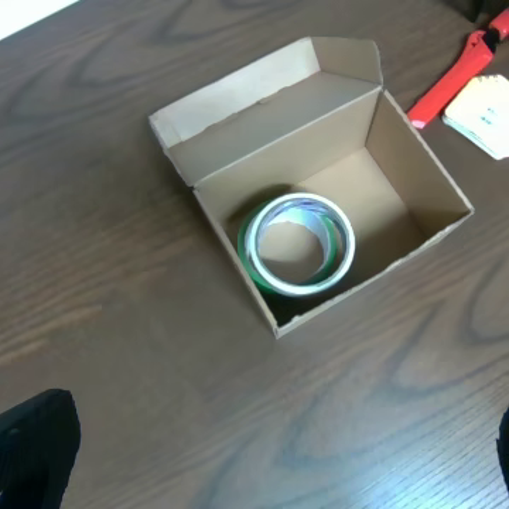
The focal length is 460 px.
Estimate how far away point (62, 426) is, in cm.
9.7
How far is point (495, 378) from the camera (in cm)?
43.8
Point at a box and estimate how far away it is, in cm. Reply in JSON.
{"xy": [297, 126], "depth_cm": 40.4}
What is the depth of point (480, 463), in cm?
41.9
